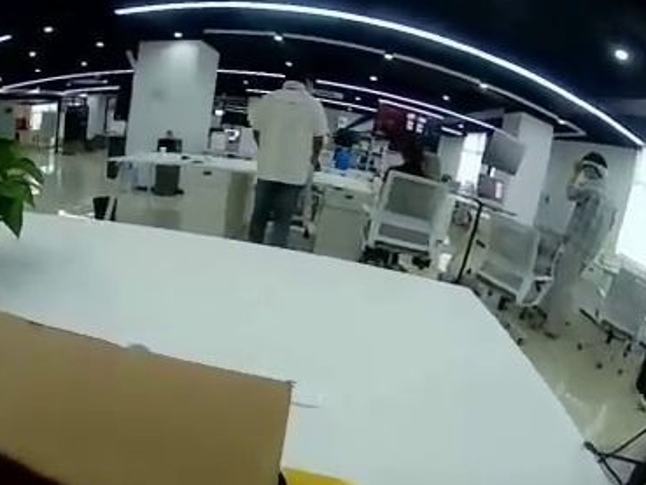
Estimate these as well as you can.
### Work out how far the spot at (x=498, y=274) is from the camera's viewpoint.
2.62 m

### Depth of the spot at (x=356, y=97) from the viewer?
6.13 m

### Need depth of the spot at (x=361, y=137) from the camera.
5.85 m

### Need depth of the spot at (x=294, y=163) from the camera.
2.58 m

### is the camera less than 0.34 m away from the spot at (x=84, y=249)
Nope

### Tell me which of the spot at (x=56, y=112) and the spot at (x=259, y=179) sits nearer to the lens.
The spot at (x=259, y=179)

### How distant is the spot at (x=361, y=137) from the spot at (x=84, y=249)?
5.53 m

